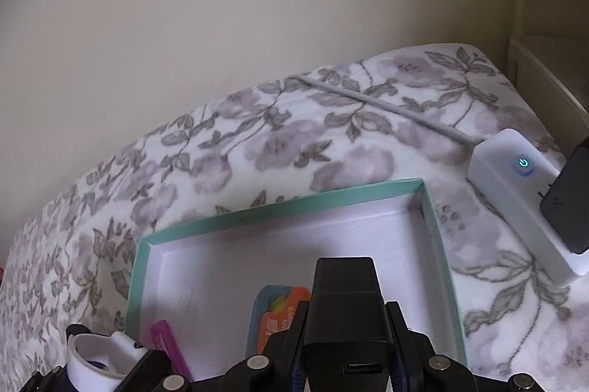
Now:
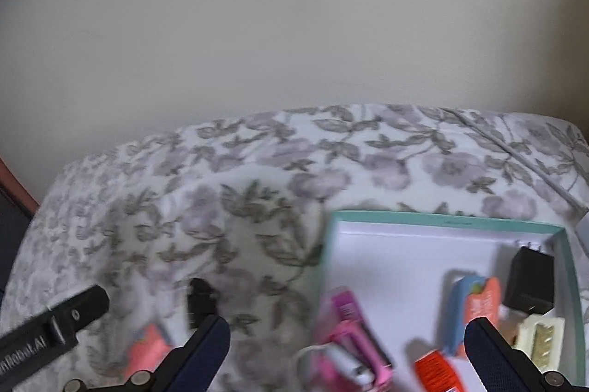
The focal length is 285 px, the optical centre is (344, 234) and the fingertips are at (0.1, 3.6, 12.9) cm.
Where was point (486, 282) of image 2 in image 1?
[289, 294]
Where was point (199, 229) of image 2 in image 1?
[82, 276]
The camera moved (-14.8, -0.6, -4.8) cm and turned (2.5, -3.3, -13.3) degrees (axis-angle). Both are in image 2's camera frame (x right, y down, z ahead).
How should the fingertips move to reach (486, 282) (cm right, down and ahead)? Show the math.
In image 1: (289, 294)
Lens distortion: too large to triangulate
Depth by eye ≈ 21.0 cm
Right of the camera ≈ 11.6 cm
Down from the camera ≈ 3.9 cm
Offset = (right, down, depth) − fingertips = (11.6, 3.9, 21.0) − (0.1, 3.6, 12.9) = (11.5, 0.3, 8.1) cm
Between the fingers? no
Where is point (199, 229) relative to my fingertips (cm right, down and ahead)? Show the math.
In image 1: (82, 276)
Lens distortion: too large to triangulate
Depth by eye ≈ 30.4 cm
Right of the camera ≈ -17.0 cm
Down from the camera ≈ -0.5 cm
Offset = (right, down, depth) − fingertips = (-17.0, -0.5, 30.4) − (0.1, 3.6, 12.9) = (-17.1, -4.1, 17.5) cm
Between the fingers? no
